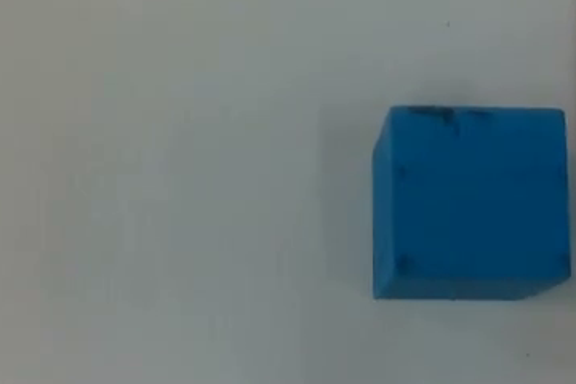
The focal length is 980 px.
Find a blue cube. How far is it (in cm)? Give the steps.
Pixel: (469, 180)
Edges: (472, 108), (472, 298)
Size in the image = 298 - 108 = 190 px
Actual size ≈ 5.7 cm
Depth = focal length × actual size / size in the image = 980 × 5.7 / 190 = 29.4 cm
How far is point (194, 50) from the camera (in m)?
0.325
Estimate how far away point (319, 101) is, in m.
0.324
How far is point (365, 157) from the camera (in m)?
0.322
